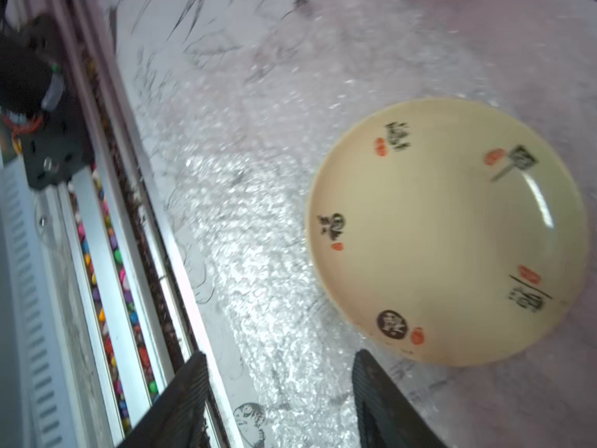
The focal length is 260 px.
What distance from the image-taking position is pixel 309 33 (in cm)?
22.4

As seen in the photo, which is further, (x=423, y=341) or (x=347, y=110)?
(x=347, y=110)

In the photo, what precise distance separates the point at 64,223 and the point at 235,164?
6.97 inches

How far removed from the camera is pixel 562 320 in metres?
0.166

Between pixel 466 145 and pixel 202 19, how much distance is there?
25.7 centimetres

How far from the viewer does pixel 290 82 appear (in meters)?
0.220

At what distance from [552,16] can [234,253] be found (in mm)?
277

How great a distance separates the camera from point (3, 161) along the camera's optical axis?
0.245 meters

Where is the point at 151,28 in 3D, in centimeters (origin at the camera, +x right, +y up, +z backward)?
(-15.4, 19.0, -25.8)

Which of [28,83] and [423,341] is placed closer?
[423,341]

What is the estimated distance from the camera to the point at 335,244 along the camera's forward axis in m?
0.183

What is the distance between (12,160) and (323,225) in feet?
1.068

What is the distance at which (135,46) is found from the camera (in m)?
0.258

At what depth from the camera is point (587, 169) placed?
0.176 meters

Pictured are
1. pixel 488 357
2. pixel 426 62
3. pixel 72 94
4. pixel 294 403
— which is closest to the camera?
pixel 488 357

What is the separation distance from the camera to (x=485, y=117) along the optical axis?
18.0cm

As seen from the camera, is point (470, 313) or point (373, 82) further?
point (373, 82)

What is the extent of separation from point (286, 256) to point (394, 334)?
0.085 meters

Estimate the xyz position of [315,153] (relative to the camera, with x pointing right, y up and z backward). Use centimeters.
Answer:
(1.3, 5.2, -20.7)

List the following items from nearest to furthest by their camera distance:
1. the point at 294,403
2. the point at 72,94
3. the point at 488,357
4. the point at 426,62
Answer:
the point at 488,357 < the point at 294,403 < the point at 426,62 < the point at 72,94

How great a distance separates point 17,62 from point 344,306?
0.332 meters

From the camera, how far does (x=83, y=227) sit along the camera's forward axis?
233 millimetres

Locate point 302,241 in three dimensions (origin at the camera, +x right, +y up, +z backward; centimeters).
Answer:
(0.2, -1.2, -19.7)
